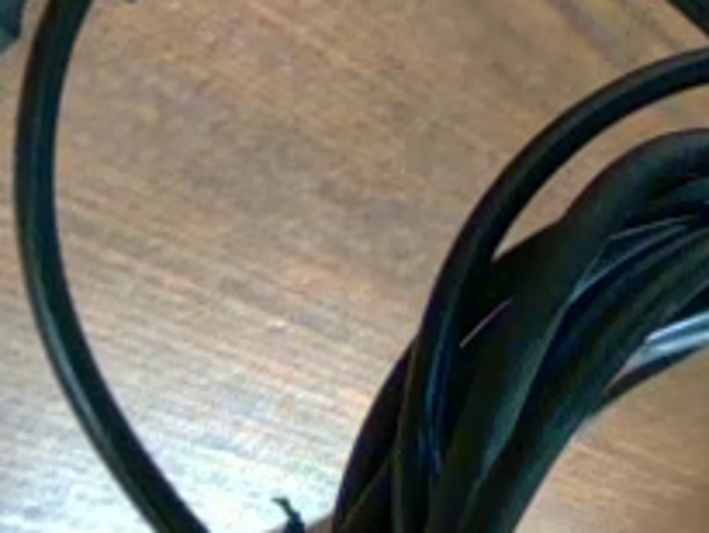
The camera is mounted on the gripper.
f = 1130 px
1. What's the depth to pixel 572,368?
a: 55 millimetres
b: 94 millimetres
b
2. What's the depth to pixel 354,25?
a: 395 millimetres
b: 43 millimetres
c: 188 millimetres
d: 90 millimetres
c
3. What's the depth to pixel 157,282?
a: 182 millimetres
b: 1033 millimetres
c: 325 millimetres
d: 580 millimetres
a
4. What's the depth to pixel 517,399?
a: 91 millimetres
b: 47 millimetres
a
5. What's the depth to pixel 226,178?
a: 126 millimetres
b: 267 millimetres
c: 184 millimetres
c
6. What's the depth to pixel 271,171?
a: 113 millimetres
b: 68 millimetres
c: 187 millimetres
c
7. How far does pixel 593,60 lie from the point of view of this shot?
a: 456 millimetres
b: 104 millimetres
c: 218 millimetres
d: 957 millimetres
c
